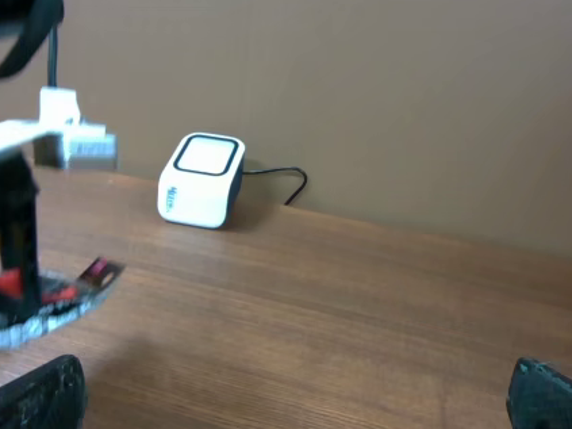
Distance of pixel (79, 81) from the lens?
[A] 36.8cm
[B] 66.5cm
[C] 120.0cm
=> B
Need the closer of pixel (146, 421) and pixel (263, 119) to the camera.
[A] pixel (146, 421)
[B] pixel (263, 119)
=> A
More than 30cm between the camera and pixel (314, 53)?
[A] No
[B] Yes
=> B
